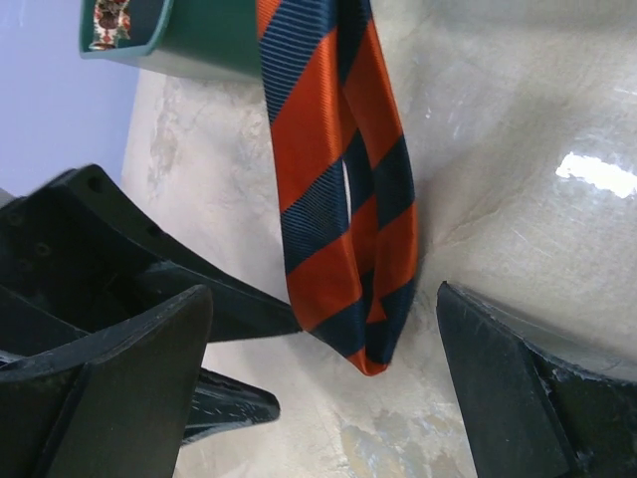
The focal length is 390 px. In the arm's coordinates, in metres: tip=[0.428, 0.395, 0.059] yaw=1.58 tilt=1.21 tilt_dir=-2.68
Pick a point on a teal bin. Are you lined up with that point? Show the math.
Teal bin: at (189, 39)
Going straight down, the gripper lands at: (322, 292)
Offset right in the image ≈ -0.051 m
Offset up in the image ≈ 0.115 m
Image right, in the arm's axes = (cos(yaw), sin(yaw)) = (cos(1.58), sin(1.58)) = (-0.009, 1.000)
Image up, in the arm's axes = (-sin(yaw), cos(yaw)) = (-1.000, -0.009)
Move = offset right × image right + offset up × image up = -0.051 × (-0.009, 1.000) + 0.115 × (-1.000, -0.009) = (-0.115, -0.052) m
New position = tip + move = (0.428, 0.395) + (-0.115, -0.052) = (0.313, 0.343) m
Length of the move = √((-0.115)² + (-0.052)²) = 0.126 m
Lined up (within 0.02 m)? 0.126 ≥ 0.02, so no
